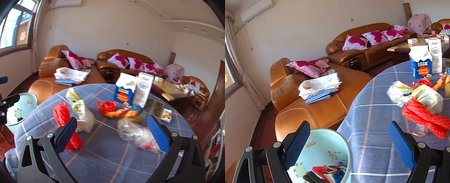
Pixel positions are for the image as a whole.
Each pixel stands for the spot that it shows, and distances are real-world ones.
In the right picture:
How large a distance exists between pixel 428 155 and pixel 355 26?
3.074 m

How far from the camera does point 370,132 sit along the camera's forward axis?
0.219m

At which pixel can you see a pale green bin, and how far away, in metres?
(328, 169), 0.294 metres

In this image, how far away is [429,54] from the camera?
0.265 m

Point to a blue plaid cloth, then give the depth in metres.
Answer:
[376,156], 0.164 metres

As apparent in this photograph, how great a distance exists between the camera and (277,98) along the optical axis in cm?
105.0

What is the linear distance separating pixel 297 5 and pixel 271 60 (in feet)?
4.644

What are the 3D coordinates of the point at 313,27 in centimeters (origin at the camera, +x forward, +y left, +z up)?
(224.3, 59.4, 147.6)

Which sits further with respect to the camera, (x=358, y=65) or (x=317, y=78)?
(x=358, y=65)

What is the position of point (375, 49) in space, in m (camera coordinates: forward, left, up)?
(1.879, -0.676, 0.776)

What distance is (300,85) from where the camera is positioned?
958mm

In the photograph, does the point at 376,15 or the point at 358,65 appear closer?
the point at 358,65

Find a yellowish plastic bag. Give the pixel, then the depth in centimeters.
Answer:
(421,97), 18.7 centimeters

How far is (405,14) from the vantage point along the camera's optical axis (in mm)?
2917

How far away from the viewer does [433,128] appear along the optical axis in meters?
0.136

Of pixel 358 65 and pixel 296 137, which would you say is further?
pixel 358 65

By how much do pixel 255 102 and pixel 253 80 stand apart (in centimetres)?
53.5

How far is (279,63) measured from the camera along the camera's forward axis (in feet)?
4.524

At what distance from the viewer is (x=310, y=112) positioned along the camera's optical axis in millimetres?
834

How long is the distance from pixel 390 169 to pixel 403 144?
11.1cm
